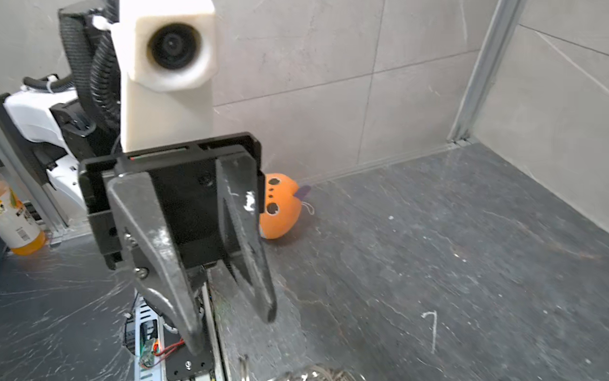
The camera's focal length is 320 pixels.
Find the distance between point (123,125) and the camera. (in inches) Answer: 6.1 inches.
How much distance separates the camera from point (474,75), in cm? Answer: 88.3 centimetres.
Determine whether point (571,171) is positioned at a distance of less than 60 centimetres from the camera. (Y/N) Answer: N.
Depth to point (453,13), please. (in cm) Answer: 77.3 centimetres.
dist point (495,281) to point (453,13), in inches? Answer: 20.4 inches.
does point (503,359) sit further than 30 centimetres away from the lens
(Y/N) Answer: Y.
